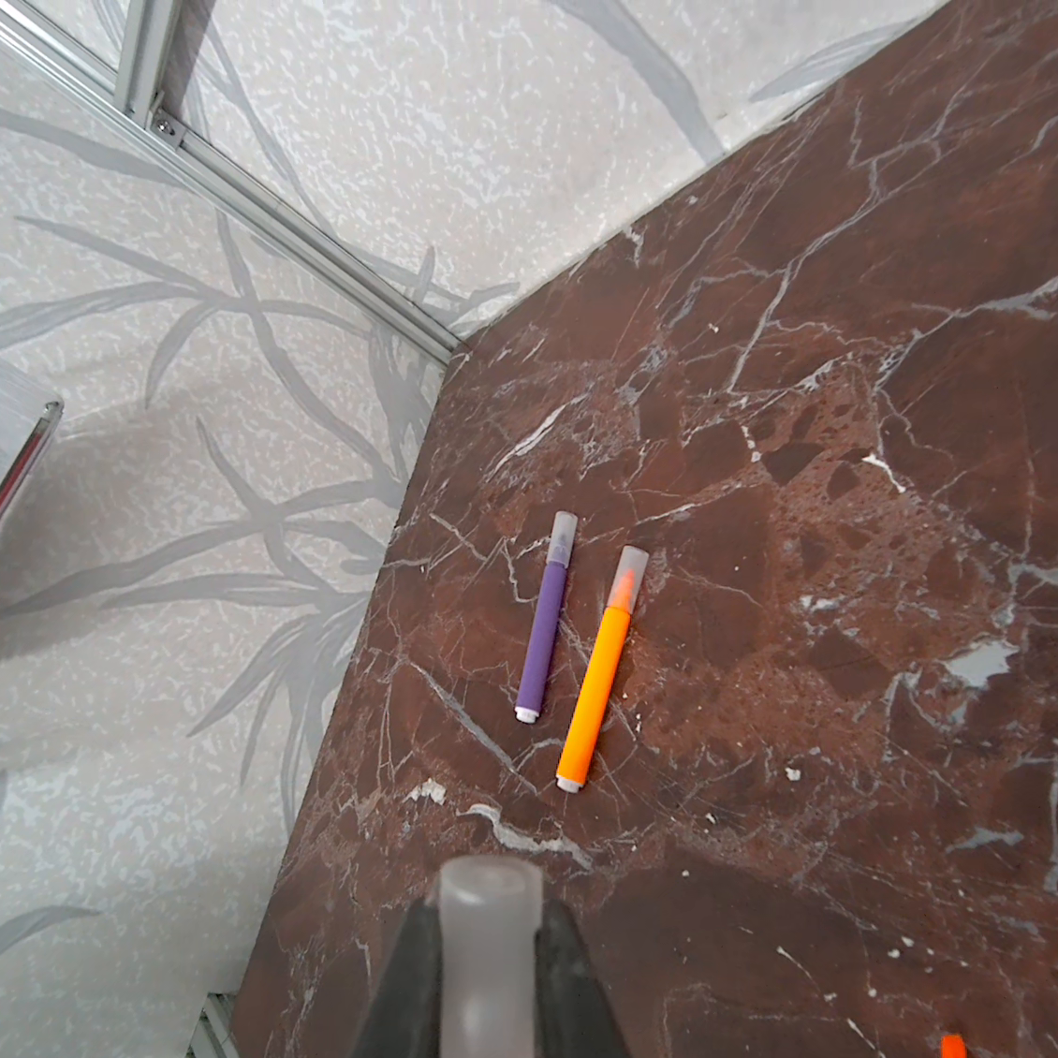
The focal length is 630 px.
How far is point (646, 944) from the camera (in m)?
0.28
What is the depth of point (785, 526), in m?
0.31
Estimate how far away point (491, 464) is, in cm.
58.1
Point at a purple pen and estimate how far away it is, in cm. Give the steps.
Position in the image: (549, 602)
Endpoints: (525, 722), (569, 513)
Apparent size = √((569 - 525)² + (722 - 513)²) = 214 px
Real size ≈ 13.7 cm
Depth = focal length × real size / apparent size = 630 × 13.7 / 214 = 40.3 cm
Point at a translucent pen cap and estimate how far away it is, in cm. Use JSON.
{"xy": [630, 571], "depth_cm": 37.0}
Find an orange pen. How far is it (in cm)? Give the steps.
Position in the image: (611, 634)
Endpoints: (566, 791), (637, 549)
Apparent size = √((637 - 566)² + (791 - 549)²) = 252 px
Real size ≈ 13.5 cm
Depth = focal length × real size / apparent size = 630 × 13.5 / 252 = 33.8 cm
